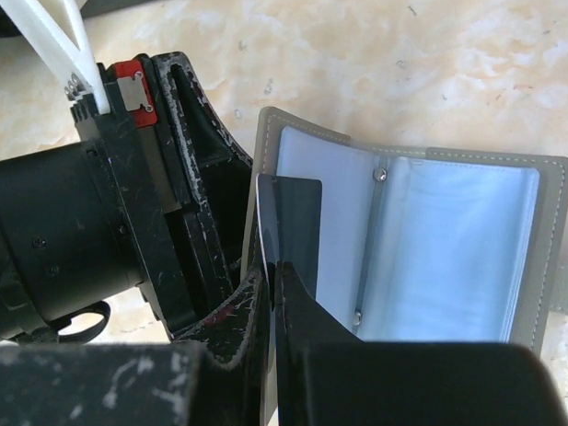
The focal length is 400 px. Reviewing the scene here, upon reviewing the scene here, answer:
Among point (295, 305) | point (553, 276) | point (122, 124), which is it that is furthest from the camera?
point (553, 276)

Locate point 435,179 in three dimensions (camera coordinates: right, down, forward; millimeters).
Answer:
(73, -16, 190)

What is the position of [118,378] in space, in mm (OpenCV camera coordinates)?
(-13, 13, 32)

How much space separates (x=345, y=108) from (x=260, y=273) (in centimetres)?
13.0

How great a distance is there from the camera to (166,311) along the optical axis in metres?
0.13

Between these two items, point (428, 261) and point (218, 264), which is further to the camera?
point (428, 261)

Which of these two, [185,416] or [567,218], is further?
[567,218]

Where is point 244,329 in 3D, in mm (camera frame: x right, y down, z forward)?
(-8, 25, 84)

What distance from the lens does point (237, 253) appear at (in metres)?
0.16

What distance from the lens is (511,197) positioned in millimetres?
175

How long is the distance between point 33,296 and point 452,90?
20.3cm

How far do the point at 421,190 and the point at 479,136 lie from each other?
1.59 inches

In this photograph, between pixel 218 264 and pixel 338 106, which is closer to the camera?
pixel 218 264

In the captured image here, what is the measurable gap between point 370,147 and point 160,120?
0.398 ft

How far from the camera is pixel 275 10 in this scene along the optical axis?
0.25 meters

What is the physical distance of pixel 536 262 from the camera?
17.1 centimetres

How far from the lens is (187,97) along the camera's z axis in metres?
0.14

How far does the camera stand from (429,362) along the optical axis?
0.108 feet

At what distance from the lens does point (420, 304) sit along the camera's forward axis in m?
0.19

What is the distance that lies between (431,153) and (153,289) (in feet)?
0.48

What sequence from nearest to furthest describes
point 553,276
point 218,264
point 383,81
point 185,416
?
1. point 185,416
2. point 218,264
3. point 553,276
4. point 383,81

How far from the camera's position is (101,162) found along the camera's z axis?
5.14 inches

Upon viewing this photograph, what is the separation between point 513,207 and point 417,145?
0.181 ft
